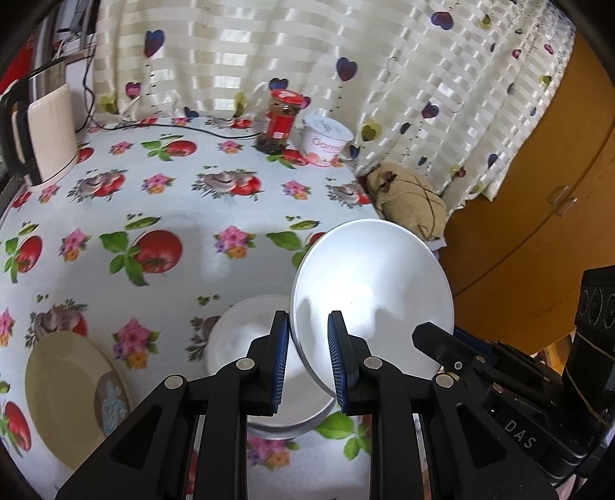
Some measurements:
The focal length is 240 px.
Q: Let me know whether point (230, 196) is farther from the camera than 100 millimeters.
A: yes
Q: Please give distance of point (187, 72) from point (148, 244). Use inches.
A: 15.0 inches or so.
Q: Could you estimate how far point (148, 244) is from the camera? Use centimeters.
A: 25.9 centimeters or so.
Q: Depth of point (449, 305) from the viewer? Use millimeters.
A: Close to 145 millimeters.
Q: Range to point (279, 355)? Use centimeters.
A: The depth is 8.7 centimeters.
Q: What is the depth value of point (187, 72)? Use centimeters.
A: 33.3 centimeters.
